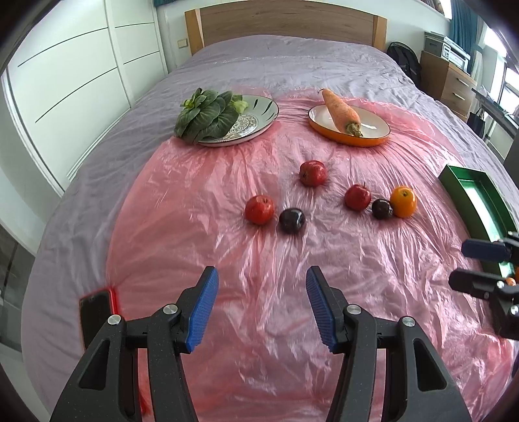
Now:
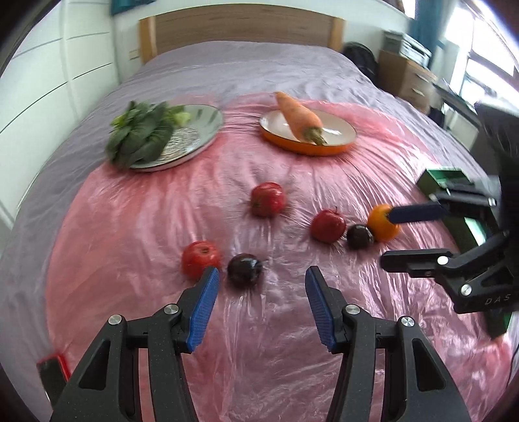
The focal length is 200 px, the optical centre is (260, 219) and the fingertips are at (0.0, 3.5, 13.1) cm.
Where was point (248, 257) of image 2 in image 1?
[296, 210]
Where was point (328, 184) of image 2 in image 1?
[361, 168]
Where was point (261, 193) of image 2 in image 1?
[308, 167]
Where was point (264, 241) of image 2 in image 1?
[308, 202]
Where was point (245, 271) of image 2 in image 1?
[292, 220]
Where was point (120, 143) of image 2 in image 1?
[190, 122]
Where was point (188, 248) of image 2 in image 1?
[251, 199]
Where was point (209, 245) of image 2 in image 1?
[267, 198]
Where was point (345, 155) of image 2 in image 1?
[378, 147]
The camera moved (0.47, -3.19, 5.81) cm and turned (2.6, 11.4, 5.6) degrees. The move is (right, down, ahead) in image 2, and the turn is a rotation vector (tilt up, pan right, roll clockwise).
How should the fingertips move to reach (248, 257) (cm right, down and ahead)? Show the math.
Same point in image 1: (296, 210)
Lens distortion: small
Corrected for the turn = (296, 210) rotated by (-2.6, -11.4, -5.6) degrees = (255, 218)
Shift in y = 218 - 257 = -39 px
Pixels from centre = 218 - 219 = -1 px
Depth = (focal length * move down - pixels from centre * move ahead) / shift = (200 * (-3.19) - (-1) * 5.81) / (-39) = (-638 - (-5.81)) / (-39) = -632.19 / (-39) = 16.2 cm
Right of the camera = (x - centre x) * depth / focal length = (248 - 260) * 16.2 / 200 = -1.0 cm
Down from the camera = (y - centre y) * depth / focal length = (257 - 219) * 16.2 / 200 = 3.1 cm
Offset = (right, down, depth) - fingertips = (-1.0, 3.1, 16.2) - (0.0, 3.5, 13.1) = (-1.0, -0.4, 3.1) cm
If I closed now, would that point be between the fingertips? no
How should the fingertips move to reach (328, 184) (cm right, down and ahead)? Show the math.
Same point in image 1: (361, 168)
Lens distortion: too large to triangulate
Estimated depth ≈ 23.1 cm
Right of the camera ≈ 8.3 cm
Down from the camera ≈ -4.2 cm
Offset = (right, down, depth) - fingertips = (8.3, -4.2, 23.1) - (0.0, 3.5, 13.1) = (8.3, -7.7, 10.0) cm
If I closed now, would that point be between the fingertips? no
